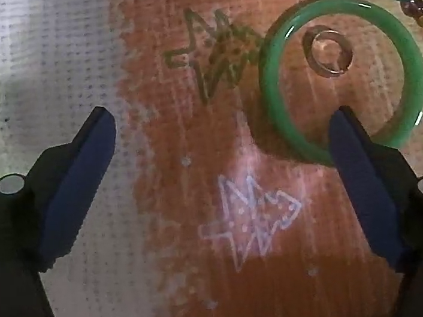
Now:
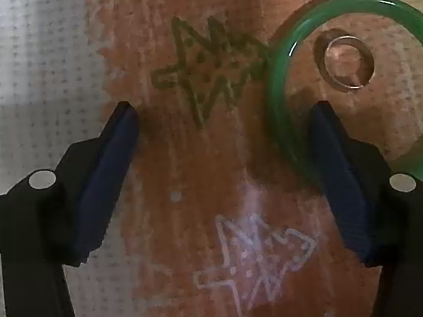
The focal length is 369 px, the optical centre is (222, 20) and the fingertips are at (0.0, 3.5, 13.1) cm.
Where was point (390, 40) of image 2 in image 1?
[366, 37]
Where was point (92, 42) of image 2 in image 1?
[114, 28]
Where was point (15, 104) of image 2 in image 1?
[43, 80]
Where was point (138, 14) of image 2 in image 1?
[155, 6]
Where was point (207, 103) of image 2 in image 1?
[212, 82]
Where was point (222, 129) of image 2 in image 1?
[224, 103]
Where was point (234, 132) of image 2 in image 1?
[234, 107]
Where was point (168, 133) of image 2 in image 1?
[178, 107]
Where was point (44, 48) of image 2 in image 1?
[70, 33]
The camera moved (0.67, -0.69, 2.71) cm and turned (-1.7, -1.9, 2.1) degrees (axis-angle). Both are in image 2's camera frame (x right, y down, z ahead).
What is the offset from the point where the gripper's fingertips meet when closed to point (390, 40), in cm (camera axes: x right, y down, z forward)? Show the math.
In image 1: (366, 37)
Lens distortion: too large to triangulate
Depth by eye ≈ 12.4 cm
Right of the camera ≈ 6.1 cm
Down from the camera ≈ 0.7 cm
From the fingertips = (right, down, depth) - fingertips = (6.1, 0.7, 12.4) - (0.0, 3.5, 13.1) = (6.1, -2.8, -0.7) cm
Is that point where the fingertips would close? no
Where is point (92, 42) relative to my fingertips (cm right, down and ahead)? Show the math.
In image 1: (114, 28)
Lens distortion: too large to triangulate
Depth by eye ≈ 12.5 cm
Right of the camera ≈ -4.6 cm
Down from the camera ≈ 0.8 cm
From the fingertips = (right, down, depth) - fingertips = (-4.6, 0.8, 12.5) - (0.0, 3.5, 13.1) = (-4.6, -2.7, -0.6) cm
Is that point where the fingertips would close? no
